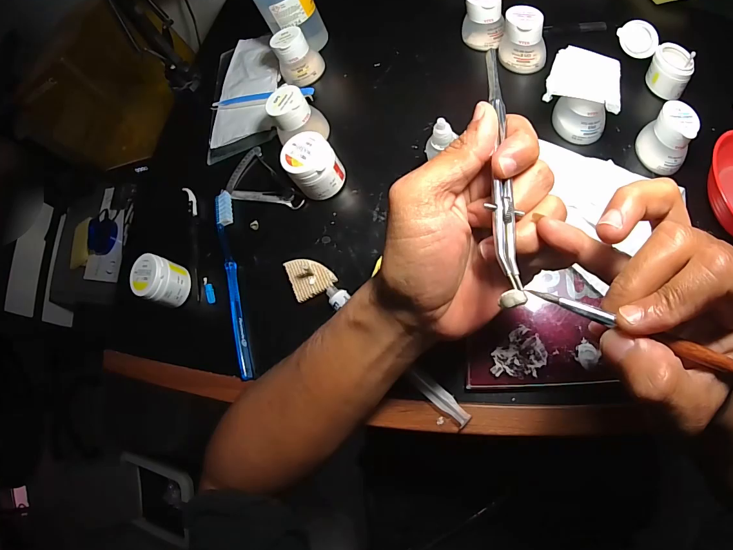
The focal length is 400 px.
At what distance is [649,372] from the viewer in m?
0.110

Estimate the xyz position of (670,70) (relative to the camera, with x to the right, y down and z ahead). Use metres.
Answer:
(0.286, -0.204, 0.260)

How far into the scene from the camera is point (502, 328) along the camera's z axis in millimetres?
280

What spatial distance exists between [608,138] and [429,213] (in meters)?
0.254

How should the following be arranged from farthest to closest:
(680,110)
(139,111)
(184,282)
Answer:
(139,111) → (184,282) → (680,110)

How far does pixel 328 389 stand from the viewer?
0.763 feet

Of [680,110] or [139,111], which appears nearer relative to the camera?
[680,110]

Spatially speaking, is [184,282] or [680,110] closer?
[680,110]

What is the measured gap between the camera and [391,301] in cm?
19.6

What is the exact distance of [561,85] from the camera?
0.259 meters

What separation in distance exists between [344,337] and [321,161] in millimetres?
162

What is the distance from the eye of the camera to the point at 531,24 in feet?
0.960

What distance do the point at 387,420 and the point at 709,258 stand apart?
250 millimetres

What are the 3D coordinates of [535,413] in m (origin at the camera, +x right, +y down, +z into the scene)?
(0.123, 0.103, 0.261)

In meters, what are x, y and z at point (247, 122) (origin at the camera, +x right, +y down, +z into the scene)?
(-0.136, -0.168, 0.405)

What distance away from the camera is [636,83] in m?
0.313

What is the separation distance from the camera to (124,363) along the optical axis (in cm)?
39.4

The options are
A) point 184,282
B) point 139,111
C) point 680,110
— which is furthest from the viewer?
point 139,111

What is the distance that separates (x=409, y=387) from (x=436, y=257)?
0.492 ft

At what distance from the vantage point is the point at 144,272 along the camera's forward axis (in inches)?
13.18

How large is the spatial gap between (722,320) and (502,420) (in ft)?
0.601

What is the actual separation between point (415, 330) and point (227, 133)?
0.335 metres

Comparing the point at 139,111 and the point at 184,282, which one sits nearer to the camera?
the point at 184,282
